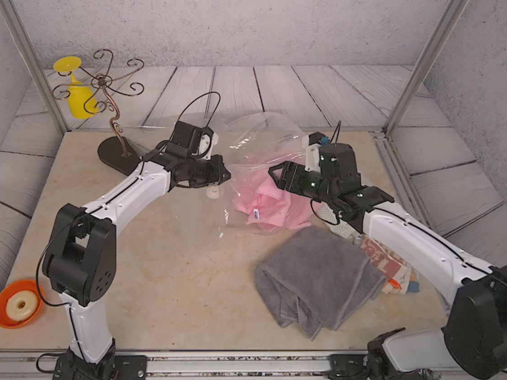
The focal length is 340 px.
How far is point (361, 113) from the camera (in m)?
1.23
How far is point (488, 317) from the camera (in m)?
0.41
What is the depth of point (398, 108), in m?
1.18
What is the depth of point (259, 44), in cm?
102.9
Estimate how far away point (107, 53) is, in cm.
97.2
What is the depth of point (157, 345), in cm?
79.1
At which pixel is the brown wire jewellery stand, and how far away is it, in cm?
(102, 81), 92.0 cm
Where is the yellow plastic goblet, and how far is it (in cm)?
(81, 97), 98.1 cm
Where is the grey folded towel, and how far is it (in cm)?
(315, 281), 83.4 cm
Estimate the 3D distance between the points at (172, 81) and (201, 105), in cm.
42.1
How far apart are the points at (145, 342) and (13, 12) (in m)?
0.91
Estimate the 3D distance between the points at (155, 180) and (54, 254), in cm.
20.1
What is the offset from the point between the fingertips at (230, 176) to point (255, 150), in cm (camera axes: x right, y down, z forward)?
7.8, -7.0, 9.9
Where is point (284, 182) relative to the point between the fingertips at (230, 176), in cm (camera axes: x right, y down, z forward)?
11.4, 0.7, -11.9
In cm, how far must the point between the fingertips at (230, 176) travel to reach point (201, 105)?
23.3
